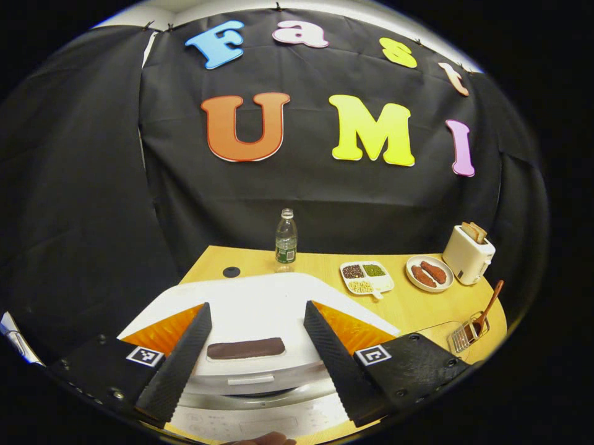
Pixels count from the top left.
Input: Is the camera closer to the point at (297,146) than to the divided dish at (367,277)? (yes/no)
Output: no
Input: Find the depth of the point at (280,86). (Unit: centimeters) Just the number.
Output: 52.4
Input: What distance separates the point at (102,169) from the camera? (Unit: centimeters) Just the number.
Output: 37.7
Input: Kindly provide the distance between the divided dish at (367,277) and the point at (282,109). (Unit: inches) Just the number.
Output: 25.8
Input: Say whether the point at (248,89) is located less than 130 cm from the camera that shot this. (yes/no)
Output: yes
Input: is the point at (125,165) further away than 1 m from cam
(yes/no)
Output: no
